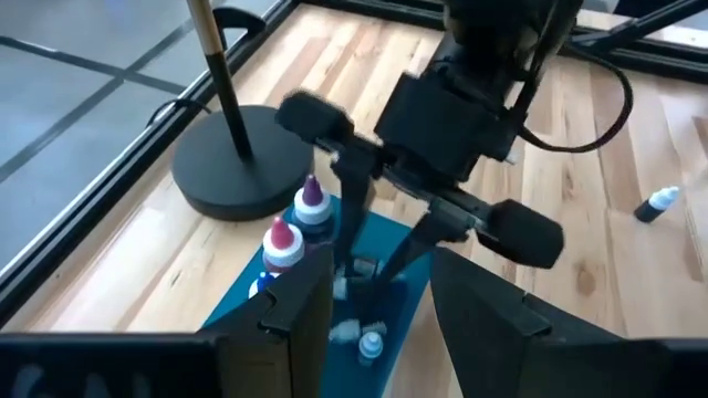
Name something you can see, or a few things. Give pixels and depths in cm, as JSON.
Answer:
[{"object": "small pale bottle", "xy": [362, 265], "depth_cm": 31.6}]

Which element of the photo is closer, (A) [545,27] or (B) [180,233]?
(A) [545,27]

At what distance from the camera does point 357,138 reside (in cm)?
22.5

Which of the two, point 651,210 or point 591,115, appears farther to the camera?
point 591,115

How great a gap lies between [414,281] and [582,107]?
1.241 feet

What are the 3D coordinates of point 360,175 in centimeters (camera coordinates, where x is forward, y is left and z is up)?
(21.8, -0.2, 1.7)

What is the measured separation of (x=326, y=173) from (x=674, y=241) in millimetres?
376

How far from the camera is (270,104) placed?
480mm

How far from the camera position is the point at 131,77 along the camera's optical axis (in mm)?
2003

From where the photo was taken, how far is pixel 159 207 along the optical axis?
1.224 ft

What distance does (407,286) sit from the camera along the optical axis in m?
0.326

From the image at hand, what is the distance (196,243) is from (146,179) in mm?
109

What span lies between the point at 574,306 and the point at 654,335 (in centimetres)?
6.7

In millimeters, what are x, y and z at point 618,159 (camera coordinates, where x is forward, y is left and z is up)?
(441, -327, 53)

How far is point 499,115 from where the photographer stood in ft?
0.669

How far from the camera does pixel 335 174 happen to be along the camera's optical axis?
0.730ft

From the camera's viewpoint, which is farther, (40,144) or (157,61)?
(157,61)

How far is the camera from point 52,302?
309 millimetres
